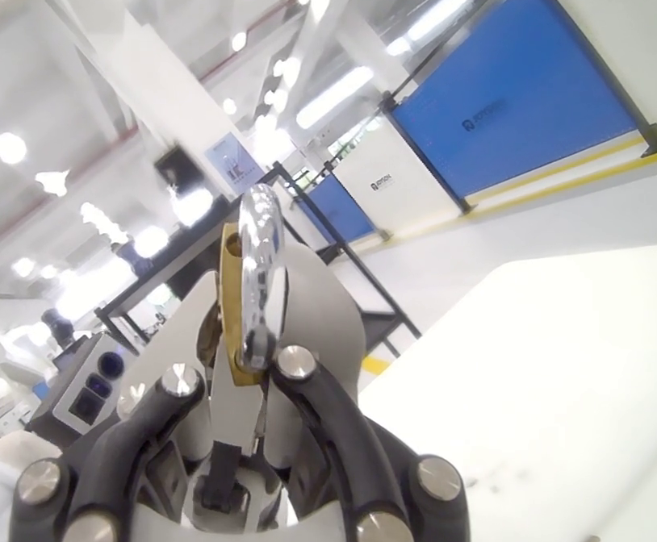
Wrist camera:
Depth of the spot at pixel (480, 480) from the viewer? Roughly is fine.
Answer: 38cm, roughly.
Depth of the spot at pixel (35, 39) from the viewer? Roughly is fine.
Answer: 251cm, roughly.
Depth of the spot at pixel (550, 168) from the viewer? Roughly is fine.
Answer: 273cm, roughly.
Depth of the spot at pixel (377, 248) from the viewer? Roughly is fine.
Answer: 426cm, roughly.
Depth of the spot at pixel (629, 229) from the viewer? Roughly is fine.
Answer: 175cm, roughly.
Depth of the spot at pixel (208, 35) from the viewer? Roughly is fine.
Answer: 406cm, roughly.
